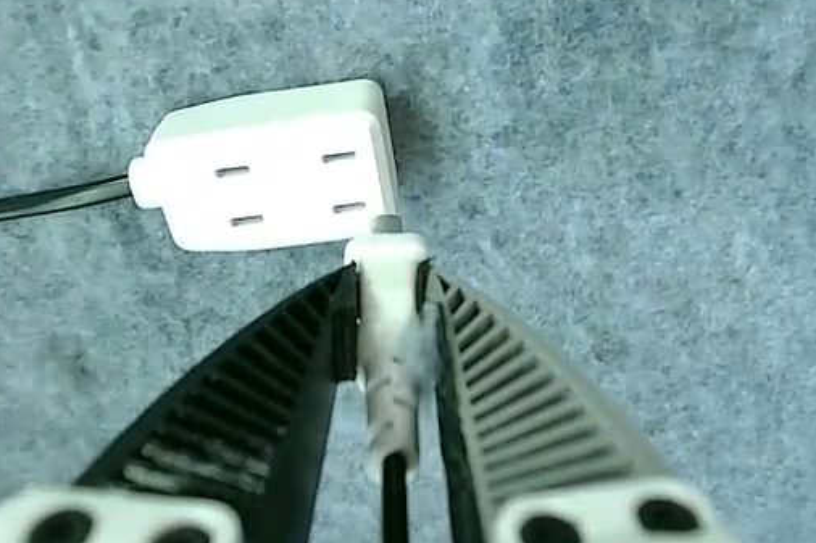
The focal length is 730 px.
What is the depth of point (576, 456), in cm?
8.4
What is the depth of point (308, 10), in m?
0.152
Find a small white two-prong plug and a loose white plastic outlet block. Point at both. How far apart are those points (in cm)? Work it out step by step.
Small white two-prong plug: pixel (392, 345), depth: about 12.1 cm
Loose white plastic outlet block: pixel (274, 169), depth: about 14.7 cm
Difference across the image: about 3.8 cm
Depth difference = 14.7 - 12.1 = 2.6 cm
Distance = sqrt(difference across the image^2 + depth difference^2) = sqrt(3.8^2 + 2.6^2) = 4.6 cm
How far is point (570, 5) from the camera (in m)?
0.154
